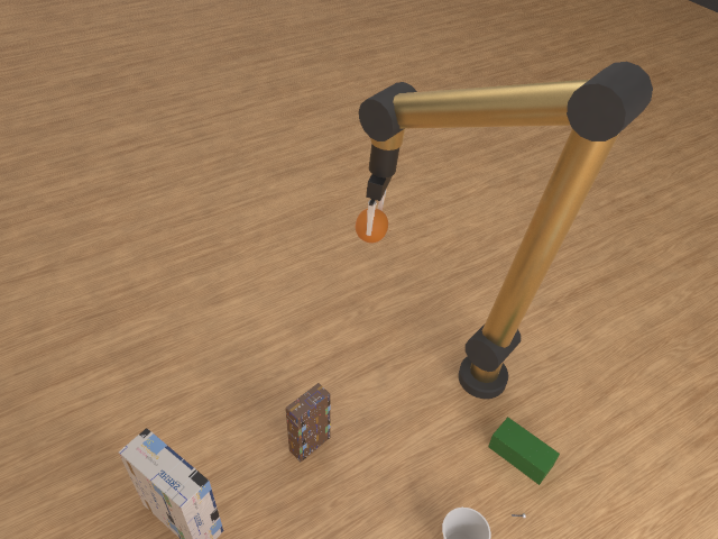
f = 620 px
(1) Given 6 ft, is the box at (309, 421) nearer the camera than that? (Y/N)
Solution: Y
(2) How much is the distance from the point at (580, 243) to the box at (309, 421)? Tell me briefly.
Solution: approx 3.5 ft
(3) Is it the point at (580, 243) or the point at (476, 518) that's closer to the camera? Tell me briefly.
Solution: The point at (476, 518).
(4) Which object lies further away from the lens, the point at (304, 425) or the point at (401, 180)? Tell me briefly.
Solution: The point at (401, 180), I'd say.
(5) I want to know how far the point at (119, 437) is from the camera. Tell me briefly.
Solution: Approximately 4.5 ft.
